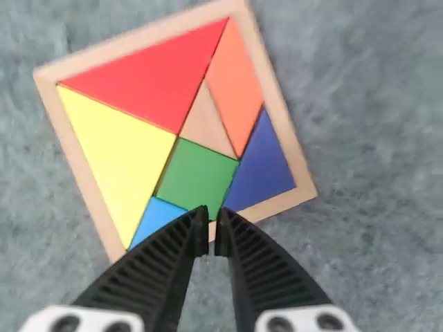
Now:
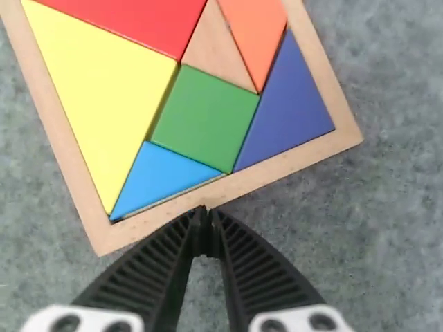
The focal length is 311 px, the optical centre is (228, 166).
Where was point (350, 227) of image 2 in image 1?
[304, 256]
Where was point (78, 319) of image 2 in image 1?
on the gripper
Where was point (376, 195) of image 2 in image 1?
[327, 232]
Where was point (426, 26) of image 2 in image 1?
[380, 97]
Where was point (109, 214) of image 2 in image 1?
[126, 249]
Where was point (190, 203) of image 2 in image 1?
hidden
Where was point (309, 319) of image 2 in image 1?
on the gripper
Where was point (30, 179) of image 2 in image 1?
[68, 221]
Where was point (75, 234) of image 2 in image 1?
[102, 259]
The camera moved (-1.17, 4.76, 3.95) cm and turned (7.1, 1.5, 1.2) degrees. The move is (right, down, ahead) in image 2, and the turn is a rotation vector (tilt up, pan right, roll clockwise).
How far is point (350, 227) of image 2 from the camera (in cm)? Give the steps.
Match in image 1: (304, 256)
Lens distortion: small
Corrected for the turn = (304, 256) rotated by (-7.1, -1.5, -1.2) degrees = (301, 297)
Disparity in y = 297 − 227 = 70 px
Pixels from centre = 297 − 166 = 131 px
Depth = (focal length × move down − pixels from centre × move ahead) / disparity = (311 × 4.76 − 131 × 3.95) / 70 = (1480.36 − 517.45) / 70 = 962.91 / 70 = 13.8 cm
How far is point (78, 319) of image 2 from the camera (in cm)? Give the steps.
Match in image 1: it moves with the camera, so can't triangulate
Depth by eye ≈ 7.1 cm
